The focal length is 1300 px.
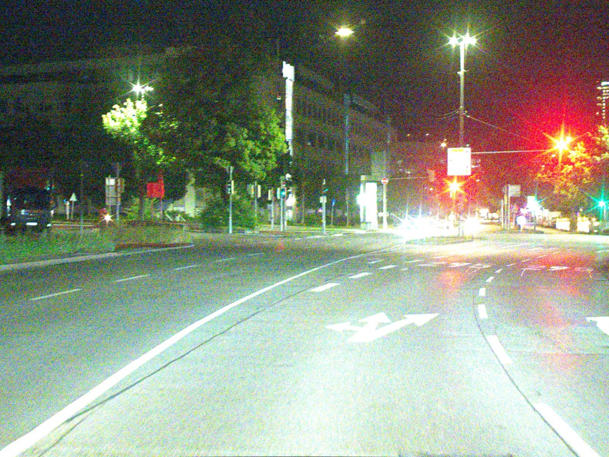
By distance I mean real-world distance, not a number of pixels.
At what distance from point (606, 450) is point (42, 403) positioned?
14.5ft

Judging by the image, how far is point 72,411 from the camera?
10.1 meters

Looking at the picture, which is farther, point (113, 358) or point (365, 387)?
point (113, 358)

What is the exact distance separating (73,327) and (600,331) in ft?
23.5

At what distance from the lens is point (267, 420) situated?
9892 millimetres

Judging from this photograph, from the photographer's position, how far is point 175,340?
617 inches

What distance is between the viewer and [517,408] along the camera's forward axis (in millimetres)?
10557

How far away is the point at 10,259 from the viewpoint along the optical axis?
3154cm

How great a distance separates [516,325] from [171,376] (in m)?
7.68

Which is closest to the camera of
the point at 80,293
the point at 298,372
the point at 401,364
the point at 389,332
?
the point at 298,372

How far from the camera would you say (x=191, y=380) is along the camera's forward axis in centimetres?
1205

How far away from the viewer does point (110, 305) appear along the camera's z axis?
823 inches

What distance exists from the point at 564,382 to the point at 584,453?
11.7ft

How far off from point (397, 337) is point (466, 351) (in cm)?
178

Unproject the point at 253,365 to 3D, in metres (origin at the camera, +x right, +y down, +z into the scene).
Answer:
(-0.52, 1.39, 13.29)

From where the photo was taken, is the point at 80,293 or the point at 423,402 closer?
the point at 423,402

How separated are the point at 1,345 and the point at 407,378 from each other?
4901mm

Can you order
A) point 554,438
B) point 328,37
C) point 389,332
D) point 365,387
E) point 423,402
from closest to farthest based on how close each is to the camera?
point 554,438, point 423,402, point 365,387, point 389,332, point 328,37

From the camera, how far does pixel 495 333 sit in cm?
1731

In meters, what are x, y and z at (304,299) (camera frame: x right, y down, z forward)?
(0.01, 1.27, 23.70)

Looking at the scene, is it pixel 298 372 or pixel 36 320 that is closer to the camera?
pixel 298 372

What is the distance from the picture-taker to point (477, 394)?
1145cm

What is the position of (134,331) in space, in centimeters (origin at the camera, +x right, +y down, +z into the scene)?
(-217, 131, 1666)
